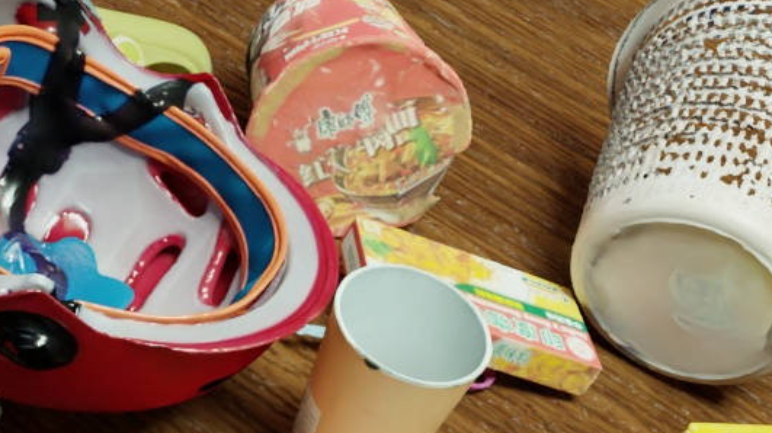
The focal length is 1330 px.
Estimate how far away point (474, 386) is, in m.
0.767
